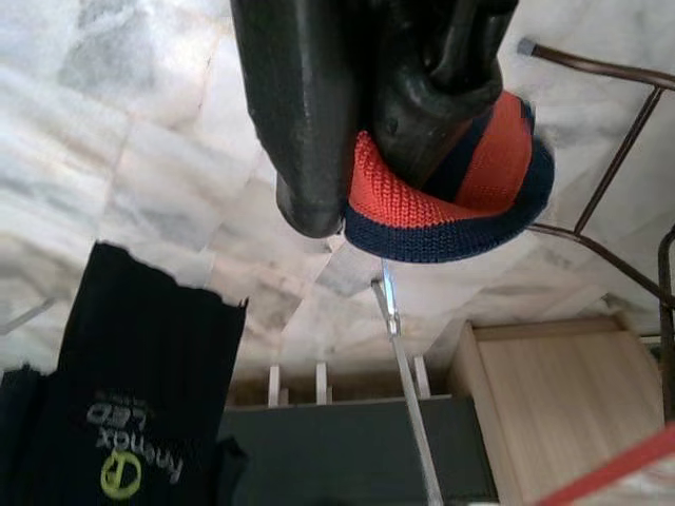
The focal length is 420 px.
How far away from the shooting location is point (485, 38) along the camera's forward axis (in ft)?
0.237

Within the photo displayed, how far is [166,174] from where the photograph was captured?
94.3cm

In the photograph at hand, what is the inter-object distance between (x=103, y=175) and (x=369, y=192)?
103.8 centimetres

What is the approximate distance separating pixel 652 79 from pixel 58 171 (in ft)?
3.907

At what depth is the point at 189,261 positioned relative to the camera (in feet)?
3.856

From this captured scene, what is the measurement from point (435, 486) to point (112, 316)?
69.9cm

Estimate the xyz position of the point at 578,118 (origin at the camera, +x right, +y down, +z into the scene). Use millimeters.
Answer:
(501, -293, 862)

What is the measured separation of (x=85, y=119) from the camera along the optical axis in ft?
2.751

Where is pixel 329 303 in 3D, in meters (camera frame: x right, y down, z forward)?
(-0.024, 0.140, 1.364)

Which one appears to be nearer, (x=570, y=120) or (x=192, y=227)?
(x=570, y=120)

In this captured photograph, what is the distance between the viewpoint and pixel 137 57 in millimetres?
750

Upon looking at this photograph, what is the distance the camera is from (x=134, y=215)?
1.032 m

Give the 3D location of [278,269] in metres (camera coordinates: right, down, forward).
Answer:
(-0.168, 0.027, 1.218)

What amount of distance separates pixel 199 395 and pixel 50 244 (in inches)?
23.72

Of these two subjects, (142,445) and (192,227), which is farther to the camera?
(192,227)

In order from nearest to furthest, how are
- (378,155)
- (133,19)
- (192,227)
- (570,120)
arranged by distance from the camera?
(378,155)
(133,19)
(570,120)
(192,227)

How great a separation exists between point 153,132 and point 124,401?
1.762ft

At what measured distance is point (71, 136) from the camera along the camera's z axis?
0.865 meters

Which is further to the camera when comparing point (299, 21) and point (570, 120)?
point (570, 120)

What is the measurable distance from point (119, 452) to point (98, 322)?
0.850 ft

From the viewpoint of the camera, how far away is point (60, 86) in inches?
31.00

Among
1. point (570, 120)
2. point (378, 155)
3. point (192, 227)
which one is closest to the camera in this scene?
point (378, 155)

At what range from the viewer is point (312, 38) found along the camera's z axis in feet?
0.246
